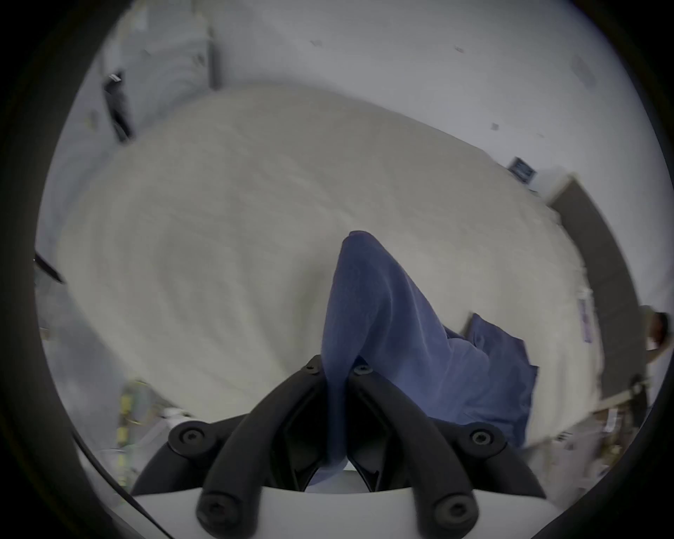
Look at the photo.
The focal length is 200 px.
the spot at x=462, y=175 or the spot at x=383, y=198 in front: The spot at x=383, y=198
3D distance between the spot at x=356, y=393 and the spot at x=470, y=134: 1226mm
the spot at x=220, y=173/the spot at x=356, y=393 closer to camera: The spot at x=356, y=393
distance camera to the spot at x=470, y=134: 731mm
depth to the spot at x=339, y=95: 655mm
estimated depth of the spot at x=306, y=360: 205mm
